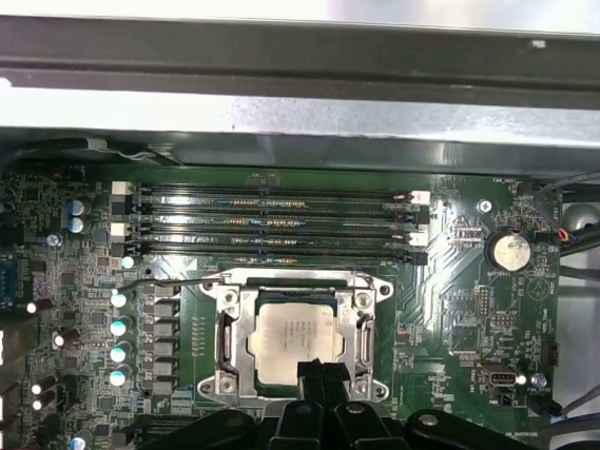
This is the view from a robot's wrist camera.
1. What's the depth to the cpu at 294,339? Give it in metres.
0.219 m from the camera.
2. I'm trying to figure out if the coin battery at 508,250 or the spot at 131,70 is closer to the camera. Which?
I'd say the spot at 131,70.
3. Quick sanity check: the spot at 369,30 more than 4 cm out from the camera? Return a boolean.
true
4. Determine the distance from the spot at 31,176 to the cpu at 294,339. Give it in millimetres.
About 166 mm apart.
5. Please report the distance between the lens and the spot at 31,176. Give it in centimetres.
It's roughly 22.1 cm from the lens.
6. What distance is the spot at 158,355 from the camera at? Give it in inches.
It's about 8.7 in away.
